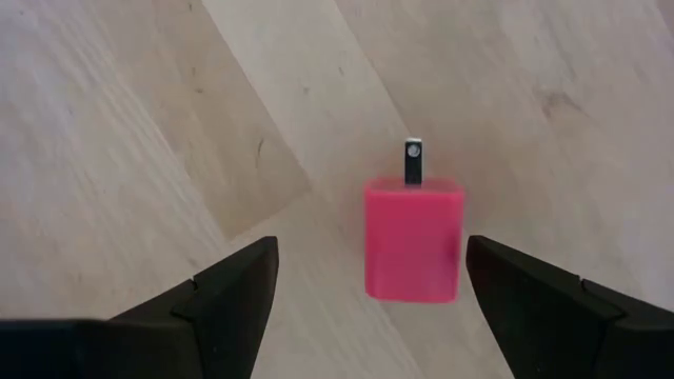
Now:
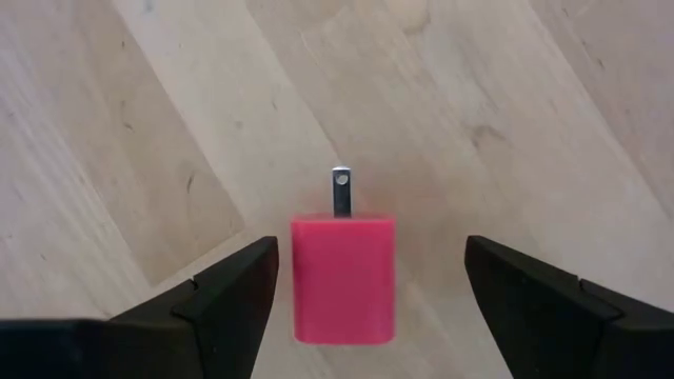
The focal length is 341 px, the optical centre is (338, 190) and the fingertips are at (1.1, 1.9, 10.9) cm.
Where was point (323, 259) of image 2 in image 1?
[391, 227]
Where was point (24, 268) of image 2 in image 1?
[118, 218]
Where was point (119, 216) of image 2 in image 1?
[196, 175]
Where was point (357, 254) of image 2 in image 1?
[427, 224]
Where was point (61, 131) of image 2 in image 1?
[140, 97]
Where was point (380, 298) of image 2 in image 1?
[446, 264]
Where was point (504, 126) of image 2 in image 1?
[581, 96]
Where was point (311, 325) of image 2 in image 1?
[379, 283]
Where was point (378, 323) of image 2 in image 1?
[440, 286]
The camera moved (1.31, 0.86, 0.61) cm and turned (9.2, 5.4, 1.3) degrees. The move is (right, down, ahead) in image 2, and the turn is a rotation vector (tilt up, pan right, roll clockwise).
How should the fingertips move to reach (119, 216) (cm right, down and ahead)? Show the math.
Same point in image 1: (196, 175)
Lens distortion: small
Corrected for the turn = (196, 175) rotated by (-9.2, -5.4, -1.3) degrees = (156, 234)
Disparity in x = 156 − 119 = 37 px
Pixels from centre = 156 − 338 = -182 px
Depth = (focal length × move right − pixels from centre × move ahead) / disparity = (341 × 1.31 − (-182) × 0.61) / 37 = (446.71 − (-111.02)) / 37 = 557.73 / 37 = 15.1 cm
Right of the camera = (x − centre x) × depth / focal length = (119 − 338) × 15.1 / 341 = -9.7 cm
Down from the camera = (y − centre y) × depth / focal length = (216 − 190) × 15.1 / 341 = 1.2 cm
From the fingertips = (right, down, depth) − fingertips = (-9.7, 1.2, 15.1) − (1.1, 1.9, 10.9) = (-10.8, -0.7, 4.2) cm
Between the fingers? no
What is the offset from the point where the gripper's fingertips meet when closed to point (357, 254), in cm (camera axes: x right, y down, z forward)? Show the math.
Same point in image 1: (427, 224)
Lens distortion: small
Corrected for the turn = (427, 224) rotated by (-9.2, -5.4, -1.3) degrees = (397, 278)
Disparity in x = 397 − 357 = 40 px
Pixels from centre = 397 − 338 = 59 px
Depth = (focal length × move right − pixels from centre × move ahead) / disparity = (341 × 1.31 − 59 × 0.61) / 40 = (446.71 − 35.99) / 40 = 410.72 / 40 = 10.3 cm
Right of the camera = (x − centre x) × depth / focal length = (357 − 338) × 10.3 / 341 = 0.6 cm
Down from the camera = (y − centre y) × depth / focal length = (254 − 190) × 10.3 / 341 = 1.9 cm
From the fingertips = (right, down, depth) − fingertips = (0.6, 1.9, 10.3) − (1.1, 1.9, 10.9) = (-0.5, 0.0, -0.6) cm
Between the fingers? yes
